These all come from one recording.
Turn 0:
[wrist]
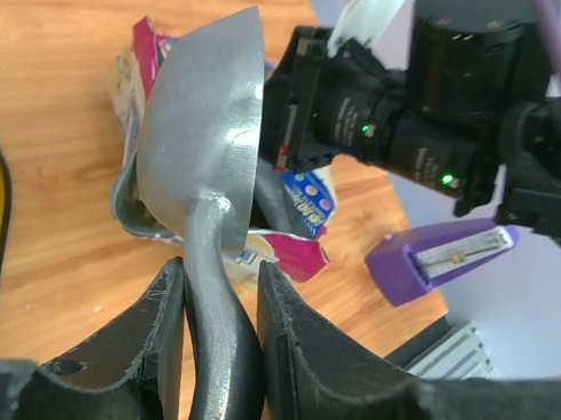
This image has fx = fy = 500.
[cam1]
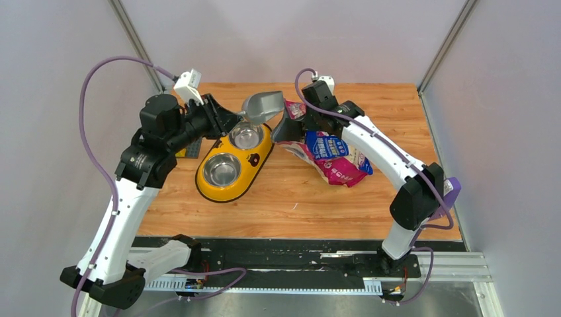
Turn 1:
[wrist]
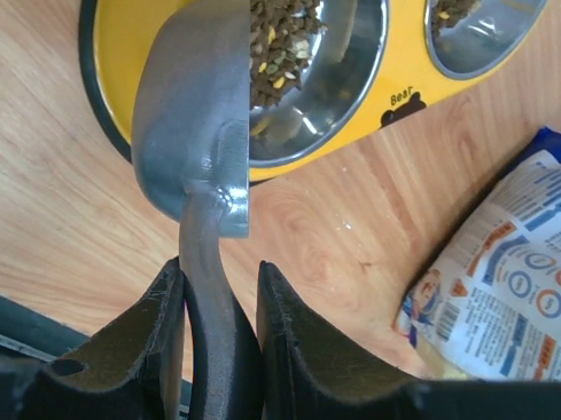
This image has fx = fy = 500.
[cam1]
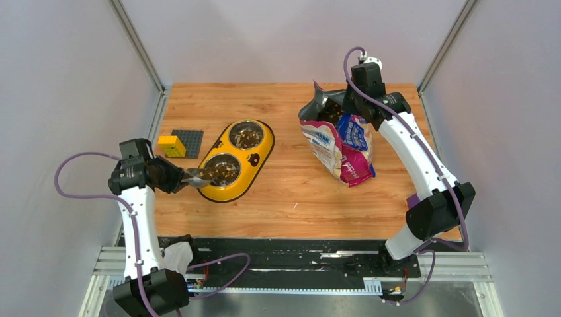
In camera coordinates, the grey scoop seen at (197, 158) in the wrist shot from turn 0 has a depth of 15.6 cm.
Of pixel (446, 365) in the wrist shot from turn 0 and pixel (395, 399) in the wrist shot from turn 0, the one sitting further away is pixel (446, 365) in the wrist shot from turn 0.
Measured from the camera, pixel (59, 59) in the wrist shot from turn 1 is 24.9 cm away.
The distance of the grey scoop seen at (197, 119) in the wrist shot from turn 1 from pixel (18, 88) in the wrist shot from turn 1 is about 14.6 cm.
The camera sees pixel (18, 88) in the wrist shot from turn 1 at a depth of 24.4 cm.
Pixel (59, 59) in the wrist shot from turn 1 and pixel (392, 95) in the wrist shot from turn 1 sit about 21.7 cm from each other.
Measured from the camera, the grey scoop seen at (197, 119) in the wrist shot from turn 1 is 15.5 cm away.
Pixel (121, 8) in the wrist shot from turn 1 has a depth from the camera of 23.8 cm.
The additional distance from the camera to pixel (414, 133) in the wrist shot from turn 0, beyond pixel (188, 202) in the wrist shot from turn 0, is 14.7 cm.
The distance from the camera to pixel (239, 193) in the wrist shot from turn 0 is 15.6 cm.
